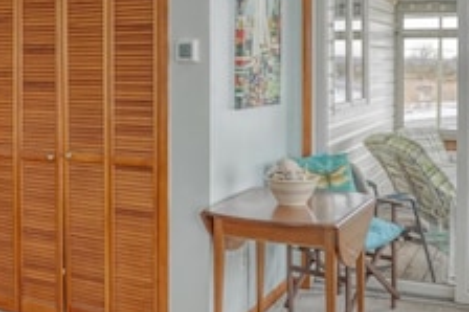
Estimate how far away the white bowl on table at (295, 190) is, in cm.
331.1
